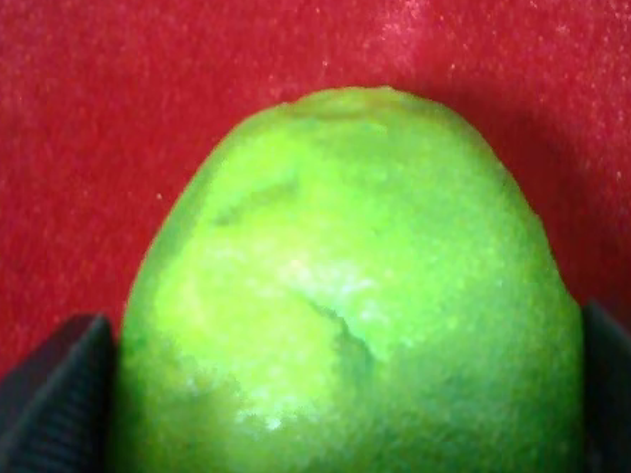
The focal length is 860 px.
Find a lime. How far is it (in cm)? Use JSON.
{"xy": [348, 303], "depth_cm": 9.3}
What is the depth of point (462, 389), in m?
0.09
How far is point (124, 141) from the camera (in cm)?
17.1
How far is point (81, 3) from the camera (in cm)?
18.1
